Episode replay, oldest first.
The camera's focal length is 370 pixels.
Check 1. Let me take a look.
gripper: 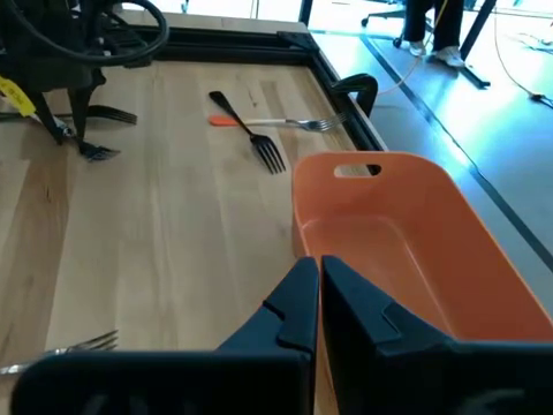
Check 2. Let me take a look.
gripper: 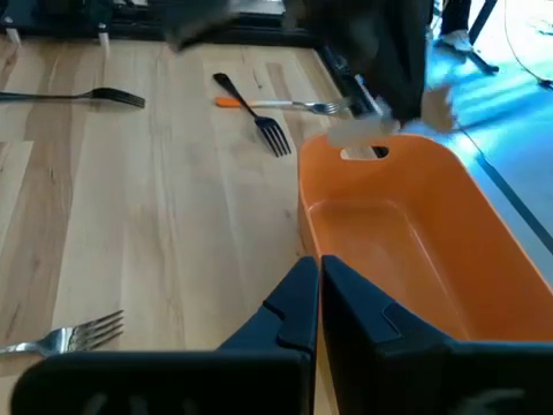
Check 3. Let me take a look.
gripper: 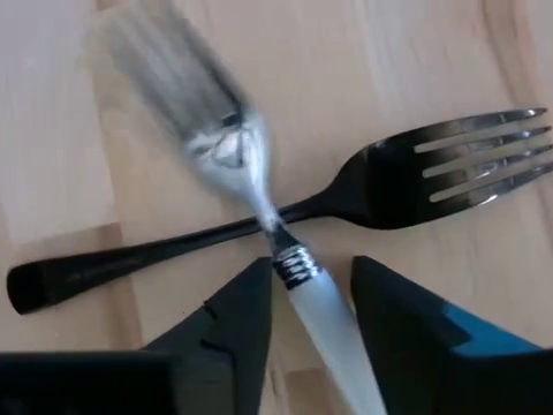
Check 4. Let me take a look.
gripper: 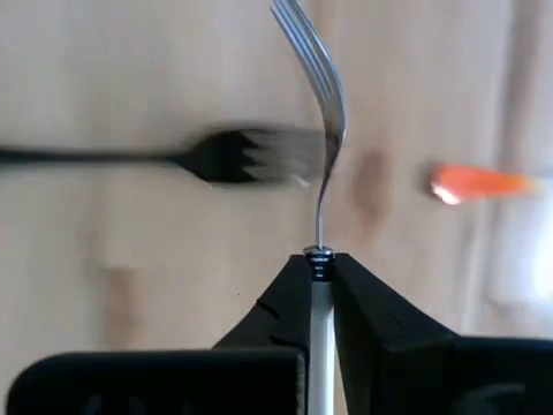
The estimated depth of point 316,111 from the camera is 6.3 in.
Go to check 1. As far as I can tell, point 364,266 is 13.6 in from the camera.
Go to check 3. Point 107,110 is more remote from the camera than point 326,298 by 0.9 in.
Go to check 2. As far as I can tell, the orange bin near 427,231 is 13.8 in from the camera.
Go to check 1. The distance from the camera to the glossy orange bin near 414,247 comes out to 14.2 in.
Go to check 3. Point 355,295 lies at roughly 4.1 in from the camera.
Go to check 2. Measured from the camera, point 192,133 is 16.5 in away.
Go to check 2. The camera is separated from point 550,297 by 9.2 in.
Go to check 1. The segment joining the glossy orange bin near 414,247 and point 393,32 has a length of 129.8 in.
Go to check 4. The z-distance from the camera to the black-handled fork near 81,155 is 5.7 in.
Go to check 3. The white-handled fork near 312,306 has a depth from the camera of 3.8 in.
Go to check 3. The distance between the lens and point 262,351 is 3.1 in.
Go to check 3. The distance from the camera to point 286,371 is 4.2 in.
